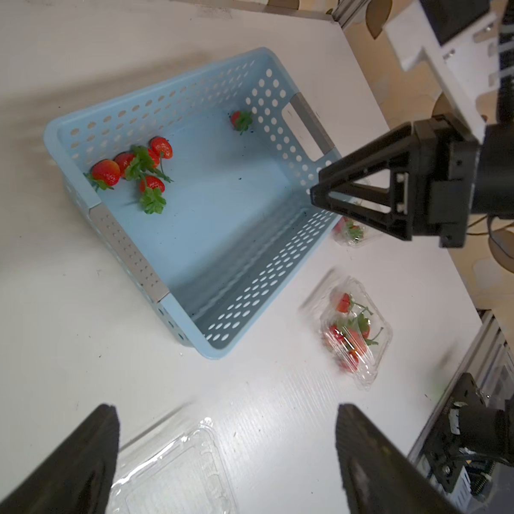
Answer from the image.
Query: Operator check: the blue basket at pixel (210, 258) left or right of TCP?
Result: left
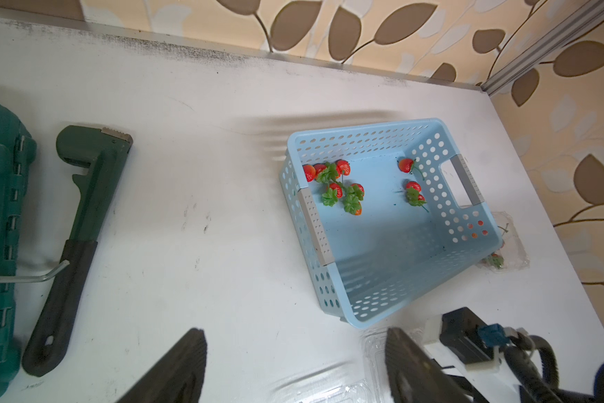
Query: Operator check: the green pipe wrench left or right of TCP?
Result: left
